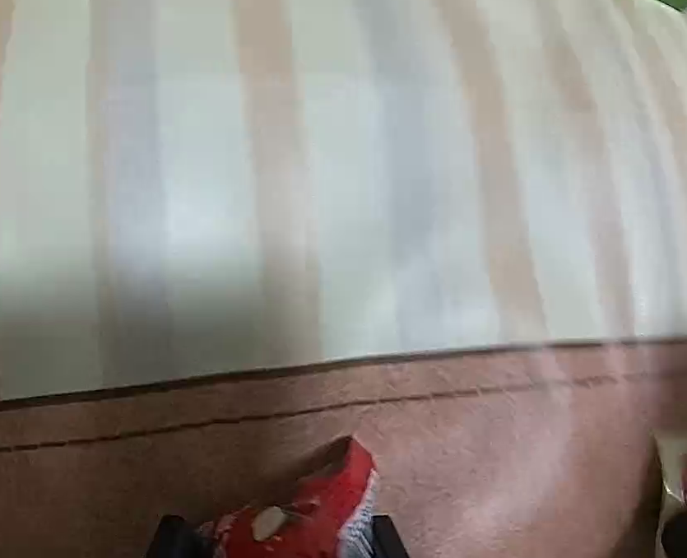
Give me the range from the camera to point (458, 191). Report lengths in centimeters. 14.1cm
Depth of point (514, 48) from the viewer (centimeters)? 15.6cm
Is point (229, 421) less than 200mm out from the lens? yes
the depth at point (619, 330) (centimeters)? 14.8cm
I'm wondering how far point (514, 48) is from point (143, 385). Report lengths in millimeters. 158mm
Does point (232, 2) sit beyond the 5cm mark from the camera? yes
